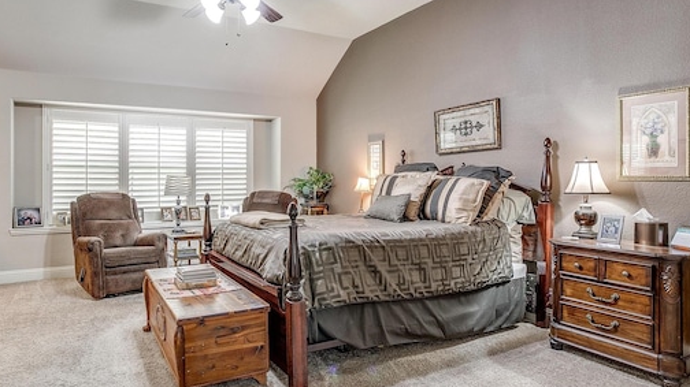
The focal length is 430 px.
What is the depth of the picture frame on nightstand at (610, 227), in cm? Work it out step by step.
Edges: (613, 214), (608, 243)
Actual size ≈ 20.5 cm
Size in the image = √((613 − 608)² + (243 − 214)²) = 29 px
Distance = focal length × actual size / size in the image = 430 × 20.5 / 29 = 304.0 cm
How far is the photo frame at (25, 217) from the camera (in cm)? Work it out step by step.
Edges: (13, 217), (41, 217)
Actual size ≈ 36.5 cm
Size in the image = 41 − 13 = 28 px
Distance = focal length × actual size / size in the image = 430 × 36.5 / 28 = 560.5 cm
